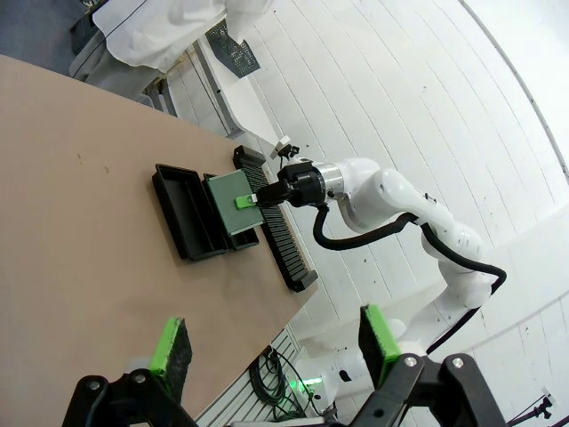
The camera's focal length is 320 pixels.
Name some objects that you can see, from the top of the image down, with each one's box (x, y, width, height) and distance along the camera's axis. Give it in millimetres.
- black slotted rack: [233, 146, 84, 146]; 967 mm
- black plastic tray: [152, 165, 76, 96]; 632 mm
- black plastic tray: [202, 173, 57, 77]; 798 mm

